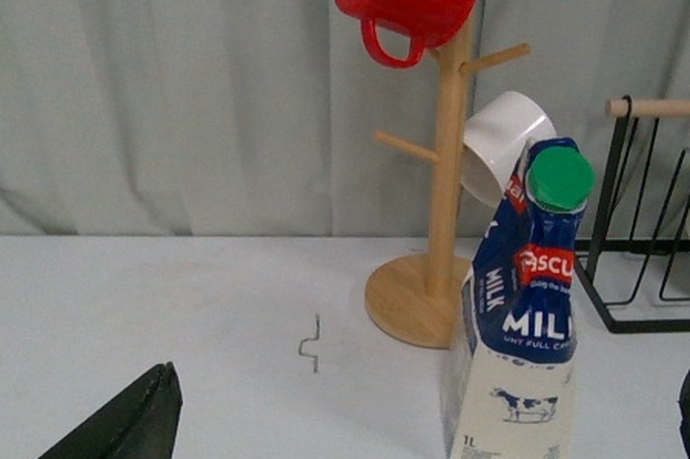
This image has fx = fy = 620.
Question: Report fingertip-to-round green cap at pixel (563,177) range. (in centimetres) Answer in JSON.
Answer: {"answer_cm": 21.8}

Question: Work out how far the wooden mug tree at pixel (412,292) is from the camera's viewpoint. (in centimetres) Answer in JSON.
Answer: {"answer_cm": 53.8}

